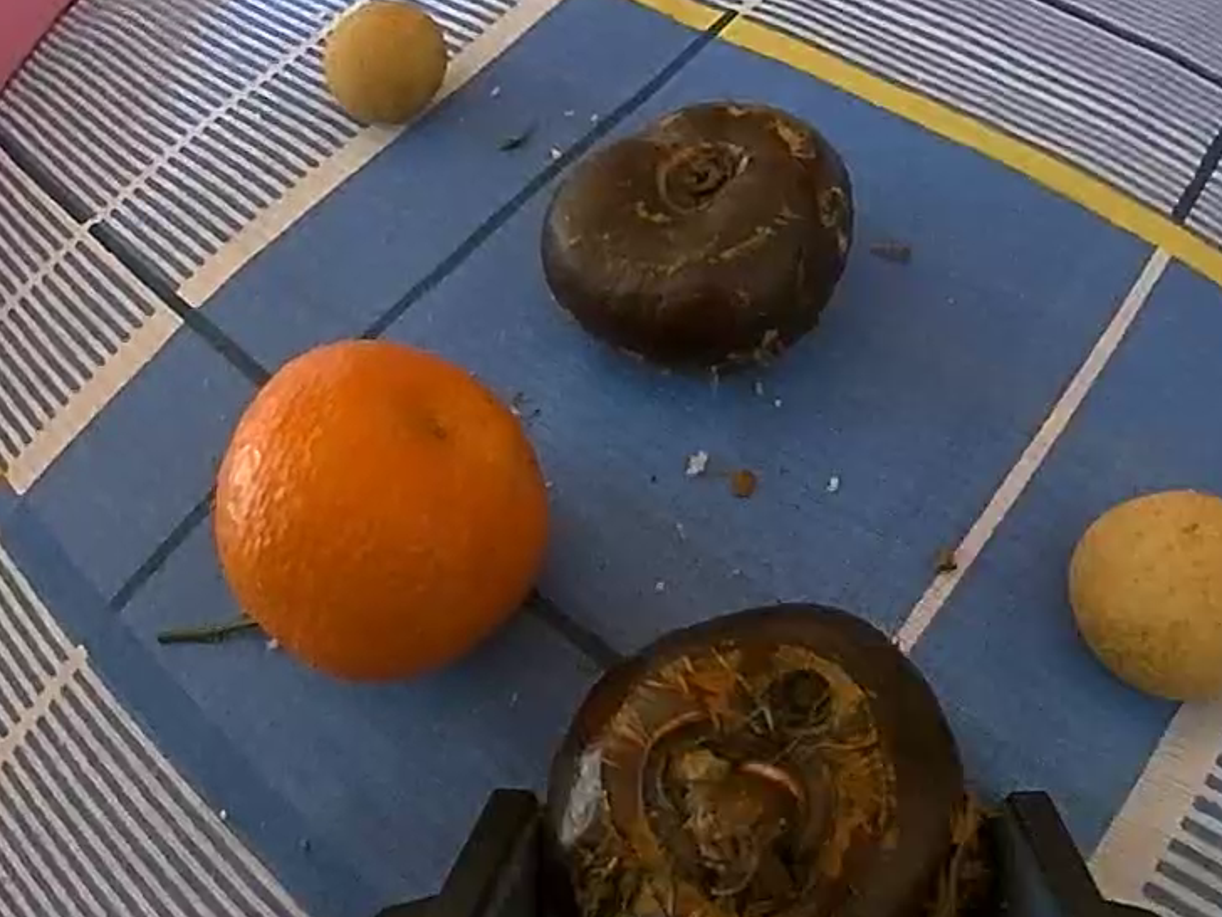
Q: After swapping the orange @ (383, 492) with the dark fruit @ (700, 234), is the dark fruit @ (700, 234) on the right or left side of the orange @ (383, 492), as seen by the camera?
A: Left.
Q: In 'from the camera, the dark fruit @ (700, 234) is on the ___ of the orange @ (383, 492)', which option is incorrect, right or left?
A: Left.
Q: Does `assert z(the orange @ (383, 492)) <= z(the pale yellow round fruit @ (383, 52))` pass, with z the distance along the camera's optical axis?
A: Yes.
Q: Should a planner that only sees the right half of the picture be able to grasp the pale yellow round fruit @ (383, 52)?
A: No.
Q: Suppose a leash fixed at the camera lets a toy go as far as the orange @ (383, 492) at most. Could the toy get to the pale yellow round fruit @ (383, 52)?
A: No.
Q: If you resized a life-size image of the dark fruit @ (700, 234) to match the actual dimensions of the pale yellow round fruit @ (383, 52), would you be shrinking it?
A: Yes.
